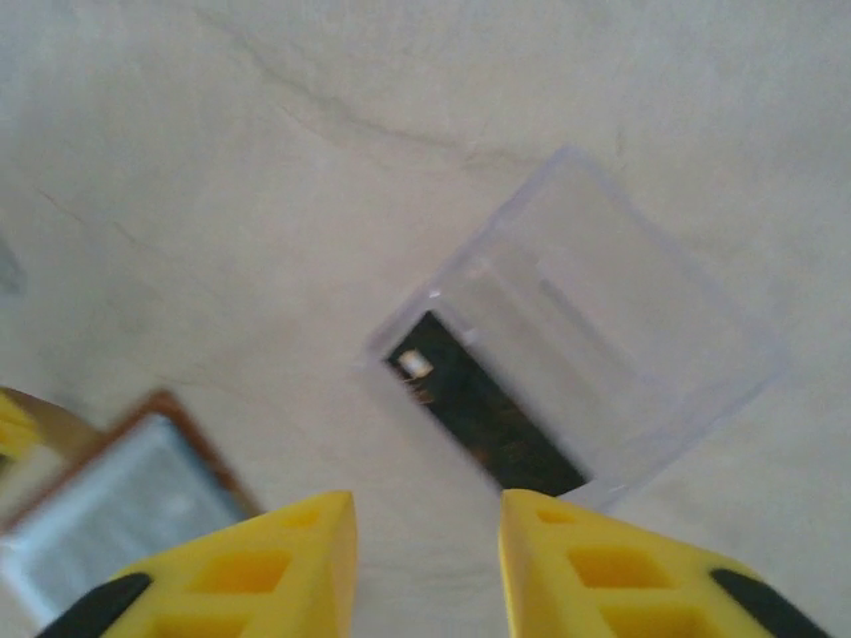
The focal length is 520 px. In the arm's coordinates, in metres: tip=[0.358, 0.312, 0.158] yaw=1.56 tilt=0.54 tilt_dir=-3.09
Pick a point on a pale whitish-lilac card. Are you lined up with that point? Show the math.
Pale whitish-lilac card: at (617, 319)
Spot straight below the gripper: (437, 430)
Offset right in the image: about 0.081 m
Offset up in the image: about 0.046 m
Image right, in the arm's axes = (cos(yaw), sin(yaw)) = (cos(1.56), sin(1.56)) = (0.011, 1.000)
Image up, in the arm's axes = (-sin(yaw), cos(yaw)) = (-1.000, 0.011)
Move = offset right * image right + offset up * image up = 0.081 * (0.011, 1.000) + 0.046 * (-1.000, 0.011) = (-0.045, 0.082) m
Goal = tip + move = (0.358, 0.312) + (-0.045, 0.082) = (0.313, 0.394) m
Length of the move = sqrt((-0.045)^2 + 0.082^2) = 0.094 m
Lined up (within 0.02 m)? 0.094 >= 0.02, so no
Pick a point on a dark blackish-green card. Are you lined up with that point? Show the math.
Dark blackish-green card: at (486, 416)
Spot straight below the gripper: (437, 430)
Offset right in the image: about 0.020 m
Offset up in the image: about 0.006 m
Image right, in the arm's axes = (cos(yaw), sin(yaw)) = (cos(1.56), sin(1.56)) = (0.011, 1.000)
Image up, in the arm's axes = (-sin(yaw), cos(yaw)) = (-1.000, 0.011)
Move = offset right * image right + offset up * image up = 0.020 * (0.011, 1.000) + 0.006 * (-1.000, 0.011) = (-0.006, 0.020) m
Goal = tip + move = (0.358, 0.312) + (-0.006, 0.020) = (0.352, 0.332) m
Length of the move = sqrt((-0.006)^2 + 0.020^2) = 0.021 m
Lined up (within 0.02 m)? 0.021 >= 0.02, so no
